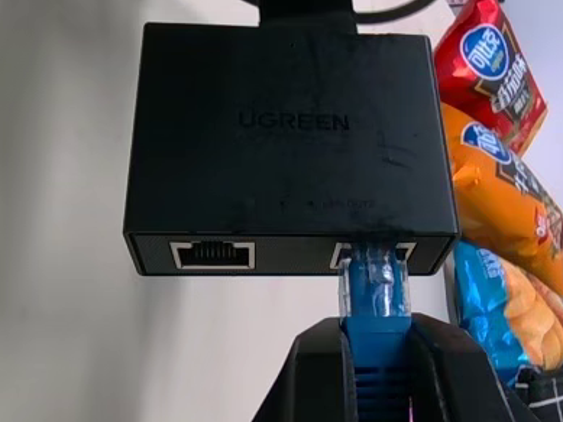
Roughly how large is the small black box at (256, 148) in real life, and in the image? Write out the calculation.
True size ~ 6.4 cm
Endpoints: (132, 148), (445, 148)
Apparent size = 445 - 132 = 313 px
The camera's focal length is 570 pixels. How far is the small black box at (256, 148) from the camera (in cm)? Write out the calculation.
Depth = focal length * true size / apparent size = 570 * 6.4 / 313 = 11.7 cm
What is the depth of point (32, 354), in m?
0.177
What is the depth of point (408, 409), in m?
0.095
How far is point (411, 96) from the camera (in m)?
0.125
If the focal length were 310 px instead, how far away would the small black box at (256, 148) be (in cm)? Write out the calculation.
Depth = focal length * true size / apparent size = 310 * 6.4 / 313 = 6.3 cm
